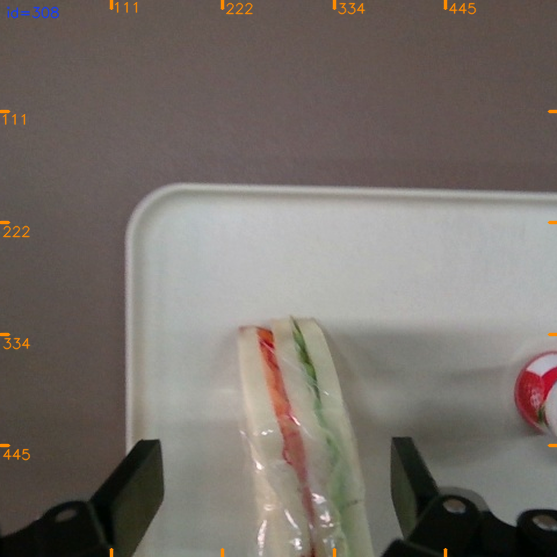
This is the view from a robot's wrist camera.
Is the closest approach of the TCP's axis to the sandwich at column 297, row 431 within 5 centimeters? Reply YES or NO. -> YES
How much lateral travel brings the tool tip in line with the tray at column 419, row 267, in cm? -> 8.0 centimeters to the right
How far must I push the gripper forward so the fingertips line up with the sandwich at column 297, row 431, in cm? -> 4.4 centimeters
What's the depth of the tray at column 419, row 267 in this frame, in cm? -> 26.6 centimeters
